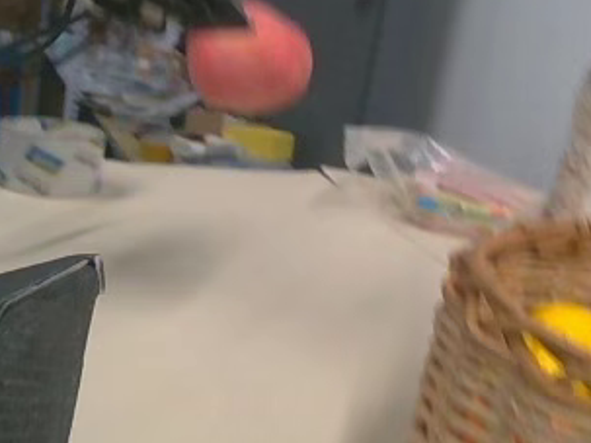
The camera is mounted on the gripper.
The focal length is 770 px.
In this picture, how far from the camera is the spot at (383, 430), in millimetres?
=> 348 millimetres
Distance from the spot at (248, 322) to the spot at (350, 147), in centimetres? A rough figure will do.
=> 34 centimetres
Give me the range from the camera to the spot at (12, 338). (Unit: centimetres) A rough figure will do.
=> 7 centimetres
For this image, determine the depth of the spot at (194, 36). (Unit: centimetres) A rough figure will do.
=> 41 centimetres
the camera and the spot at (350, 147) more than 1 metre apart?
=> nope
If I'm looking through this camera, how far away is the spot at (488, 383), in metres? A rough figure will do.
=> 0.23 metres
